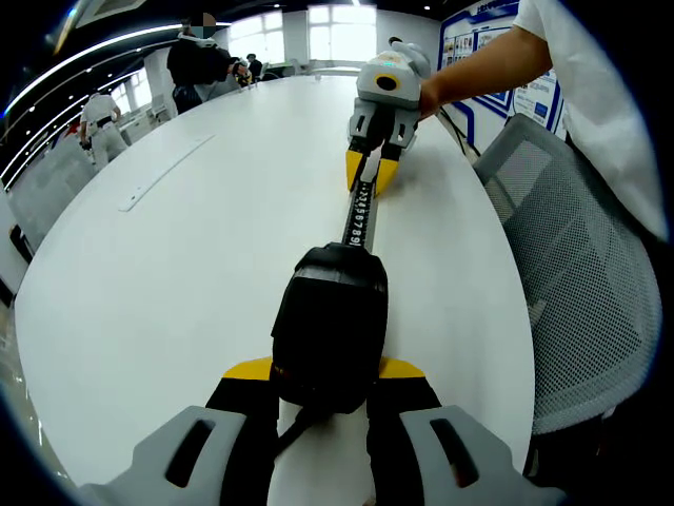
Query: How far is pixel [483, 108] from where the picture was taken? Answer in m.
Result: About 1.598 m
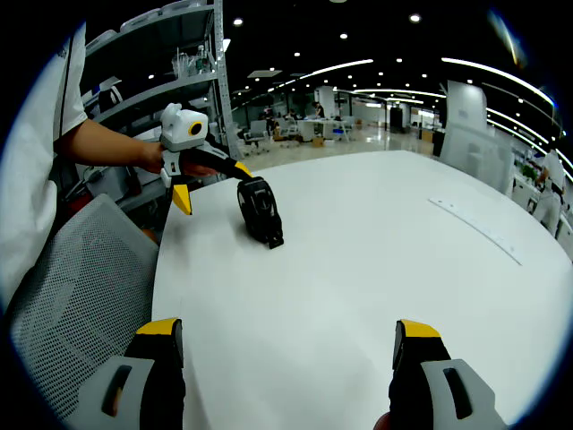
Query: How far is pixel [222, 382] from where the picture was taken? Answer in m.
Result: About 0.117 m
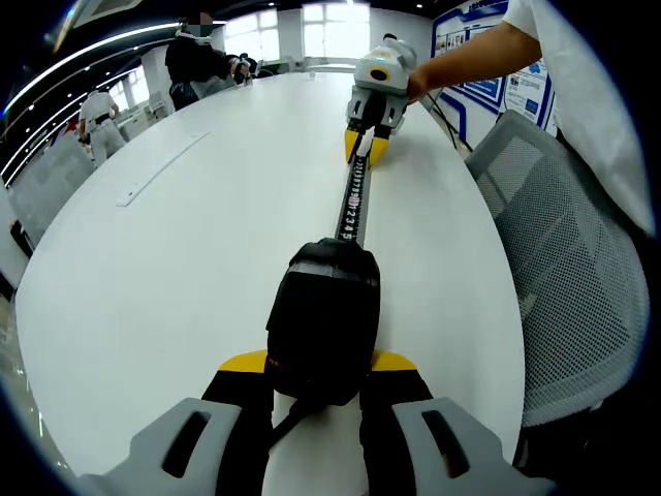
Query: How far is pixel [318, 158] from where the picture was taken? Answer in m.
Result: About 0.316 m
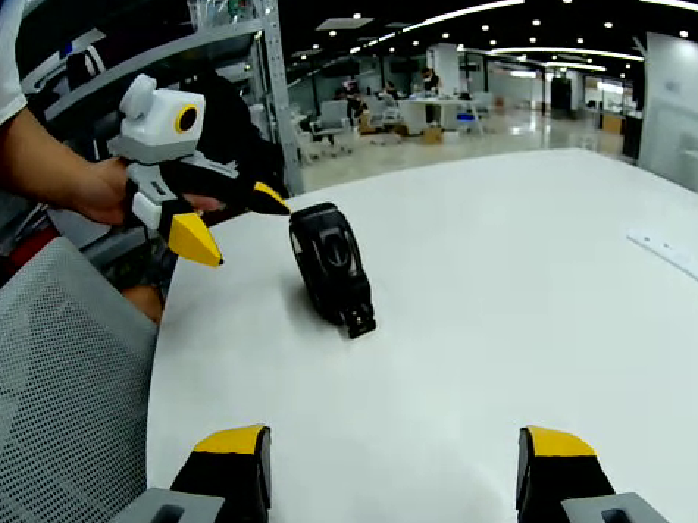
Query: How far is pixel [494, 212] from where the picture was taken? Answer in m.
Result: About 0.396 m
